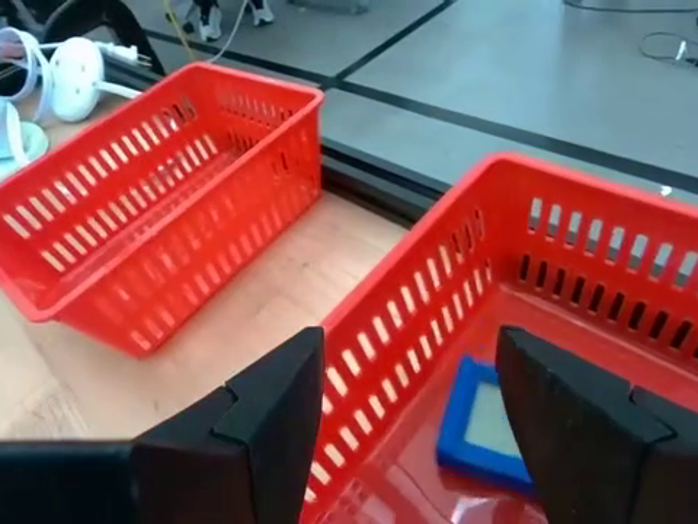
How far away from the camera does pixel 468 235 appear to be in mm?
165

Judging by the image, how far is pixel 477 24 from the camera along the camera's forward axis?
223.1cm

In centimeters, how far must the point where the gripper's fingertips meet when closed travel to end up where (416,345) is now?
5.5

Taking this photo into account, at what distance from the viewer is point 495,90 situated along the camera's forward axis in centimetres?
182.2

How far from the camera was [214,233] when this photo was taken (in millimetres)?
204

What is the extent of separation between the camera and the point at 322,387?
9.8 cm

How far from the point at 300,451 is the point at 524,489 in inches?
3.51

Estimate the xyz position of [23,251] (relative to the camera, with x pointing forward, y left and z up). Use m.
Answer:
(0.235, 0.160, 0.005)

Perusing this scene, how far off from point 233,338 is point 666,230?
0.551 feet

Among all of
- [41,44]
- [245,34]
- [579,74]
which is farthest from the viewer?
[245,34]

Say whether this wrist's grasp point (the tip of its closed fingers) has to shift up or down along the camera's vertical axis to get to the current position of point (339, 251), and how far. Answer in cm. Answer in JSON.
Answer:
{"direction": "up", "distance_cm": 2.4}

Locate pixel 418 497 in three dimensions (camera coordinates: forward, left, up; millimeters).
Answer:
(147, -22, -74)

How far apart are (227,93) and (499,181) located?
175 mm

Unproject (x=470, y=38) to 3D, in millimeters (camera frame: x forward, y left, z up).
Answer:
(2148, -563, 1033)

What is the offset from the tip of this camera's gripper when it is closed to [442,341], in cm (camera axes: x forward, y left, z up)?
(6.4, -2.1, -1.1)

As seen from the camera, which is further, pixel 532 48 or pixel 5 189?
pixel 532 48

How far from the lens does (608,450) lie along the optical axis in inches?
2.47

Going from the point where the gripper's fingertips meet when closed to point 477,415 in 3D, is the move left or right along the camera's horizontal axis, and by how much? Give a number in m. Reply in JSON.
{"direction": "right", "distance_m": 0.028}

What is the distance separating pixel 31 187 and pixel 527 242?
233mm

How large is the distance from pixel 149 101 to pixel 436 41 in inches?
87.07

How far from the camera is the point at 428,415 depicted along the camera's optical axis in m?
0.16

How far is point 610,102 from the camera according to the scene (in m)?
1.63

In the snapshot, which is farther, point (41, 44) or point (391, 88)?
point (391, 88)

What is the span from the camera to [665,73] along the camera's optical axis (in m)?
1.68

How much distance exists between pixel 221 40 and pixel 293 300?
2.82m

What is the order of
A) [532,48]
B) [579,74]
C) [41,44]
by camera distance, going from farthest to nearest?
[532,48], [579,74], [41,44]

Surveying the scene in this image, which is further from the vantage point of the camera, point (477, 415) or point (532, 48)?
point (532, 48)
